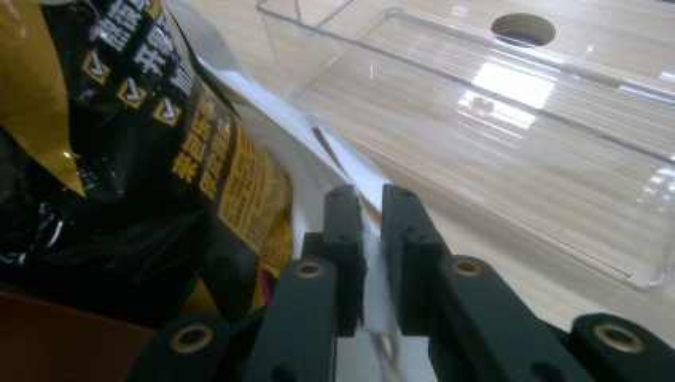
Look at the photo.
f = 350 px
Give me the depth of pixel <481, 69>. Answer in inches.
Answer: Pixel <481, 69> sits about 10.6 in away.
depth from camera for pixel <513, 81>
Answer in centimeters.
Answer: Maybe 25.9 cm.
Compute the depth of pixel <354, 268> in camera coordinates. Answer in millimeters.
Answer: I'd say 78 mm.
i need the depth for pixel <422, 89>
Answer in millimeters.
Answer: Roughly 262 mm from the viewpoint.
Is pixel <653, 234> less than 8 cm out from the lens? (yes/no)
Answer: No
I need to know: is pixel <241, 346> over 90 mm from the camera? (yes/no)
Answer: No
